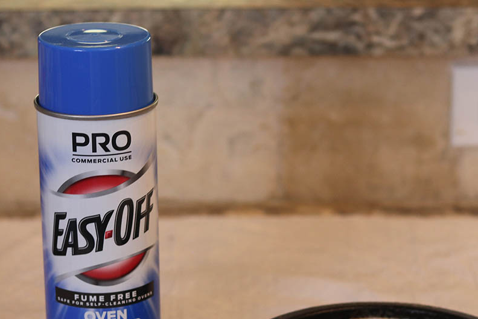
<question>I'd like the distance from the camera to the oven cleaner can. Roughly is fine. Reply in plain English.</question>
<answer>85 cm from the camera.</answer>
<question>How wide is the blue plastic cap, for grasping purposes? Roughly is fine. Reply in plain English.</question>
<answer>That'd be about 6 cm.</answer>
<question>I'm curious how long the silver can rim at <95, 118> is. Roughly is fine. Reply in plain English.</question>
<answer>I'd say 7 cm.</answer>
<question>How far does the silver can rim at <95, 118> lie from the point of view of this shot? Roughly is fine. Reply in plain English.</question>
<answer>Maybe 83 cm.</answer>
